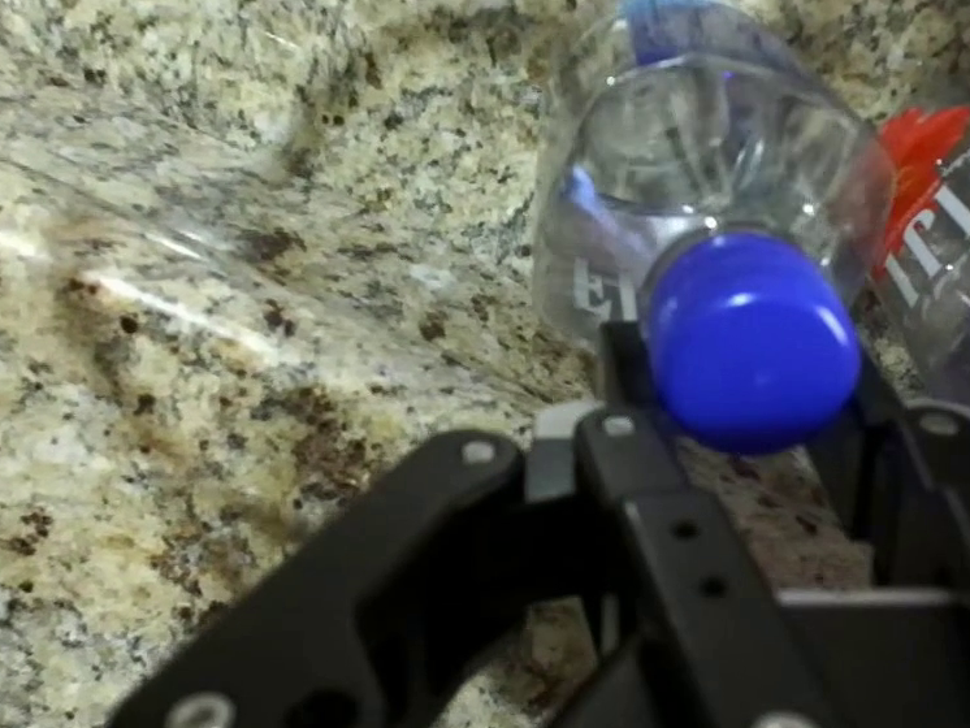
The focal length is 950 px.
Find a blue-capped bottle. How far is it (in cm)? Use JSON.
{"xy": [717, 177], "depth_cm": 16.9}
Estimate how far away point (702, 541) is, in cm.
9.6
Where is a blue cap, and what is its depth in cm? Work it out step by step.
Pixel: (752, 343)
Edge pixels: (714, 236), (784, 447)
Size in pixels = sqrt((784 - 714)^2 + (447 - 236)^2) = 222 px
True size: about 3.4 cm
Distance = focal length * true size / size in pixels = 950 * 3.4 / 222 = 14.5 cm
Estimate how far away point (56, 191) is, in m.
0.23
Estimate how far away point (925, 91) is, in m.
0.29
